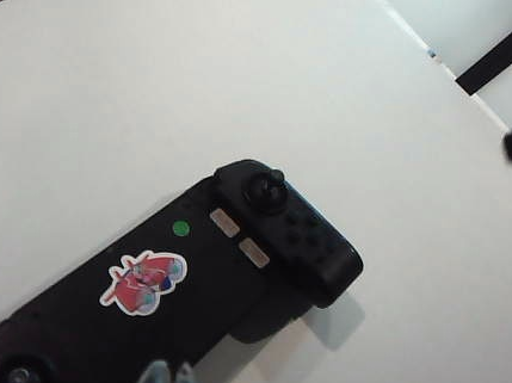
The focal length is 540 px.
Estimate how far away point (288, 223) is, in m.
0.321
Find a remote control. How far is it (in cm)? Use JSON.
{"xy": [238, 257], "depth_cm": 31.1}
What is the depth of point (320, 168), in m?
0.409
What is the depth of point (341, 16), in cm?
49.7
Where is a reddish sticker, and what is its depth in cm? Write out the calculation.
Pixel: (147, 277)
Edge pixels: (109, 271), (173, 290)
Size in the image = √((173 - 109)² + (290 - 271)²) = 67 px
True size ≈ 3.5 cm
Depth = focal length · true size / size in the image = 540 · 3.5 / 67 = 28.2 cm
